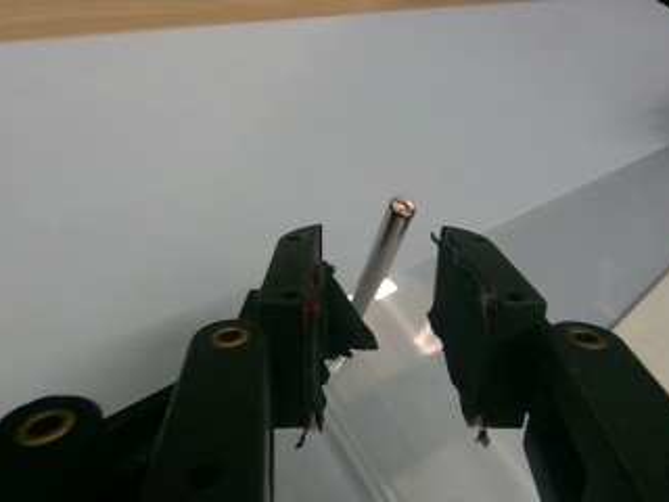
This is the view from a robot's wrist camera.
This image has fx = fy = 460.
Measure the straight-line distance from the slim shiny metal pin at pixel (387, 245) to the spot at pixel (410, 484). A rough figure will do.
3 inches
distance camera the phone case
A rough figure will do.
no phone case visible
